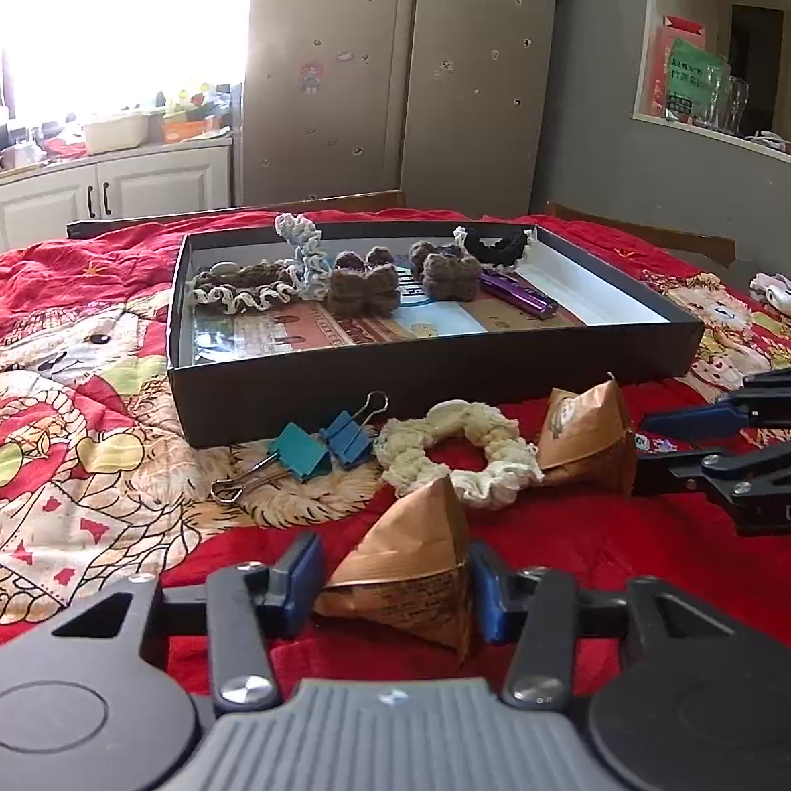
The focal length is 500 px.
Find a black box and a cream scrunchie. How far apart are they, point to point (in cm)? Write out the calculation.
Black box: at (234, 400), depth ≈ 19.9 cm
Cream scrunchie: at (401, 445), depth ≈ 20.5 cm
Offset in the image plane ≈ 7.2 cm
Depth offset = 20.5 − 19.9 = 0.6 cm
Total distance = √(offset in the image plane² + depth offset²) = √(7.2² + 0.6²) = 7.2 cm
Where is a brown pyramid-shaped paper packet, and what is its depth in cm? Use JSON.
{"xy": [405, 575], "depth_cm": 13.1}
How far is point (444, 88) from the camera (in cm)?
117.2
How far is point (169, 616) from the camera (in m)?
0.087
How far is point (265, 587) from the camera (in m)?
0.107
